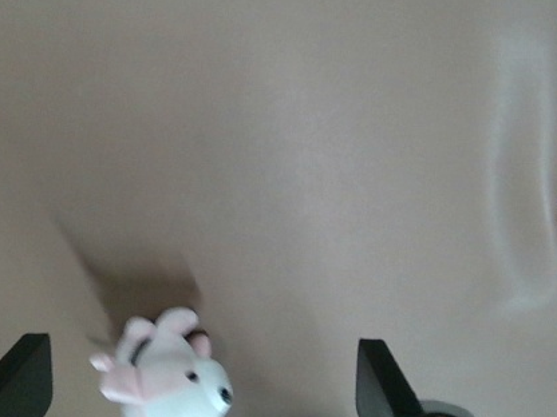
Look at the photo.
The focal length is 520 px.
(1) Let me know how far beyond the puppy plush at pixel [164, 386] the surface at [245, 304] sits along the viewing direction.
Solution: 12 centimeters
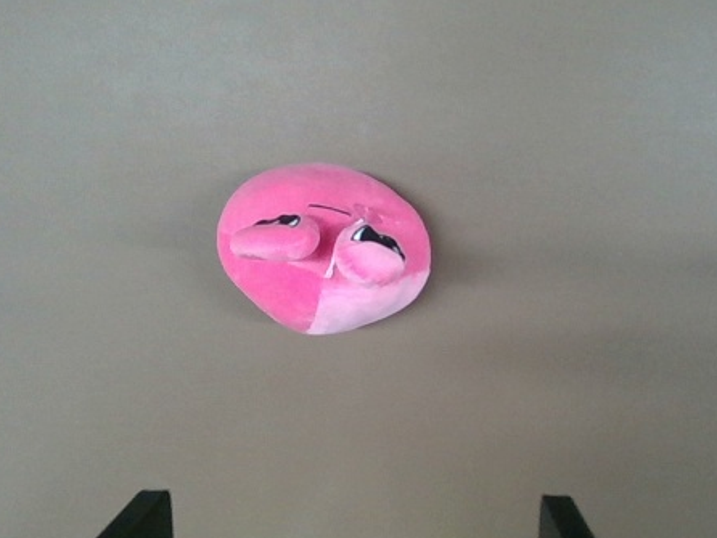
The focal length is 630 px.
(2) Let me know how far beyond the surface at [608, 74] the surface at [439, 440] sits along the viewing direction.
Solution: 9 centimeters
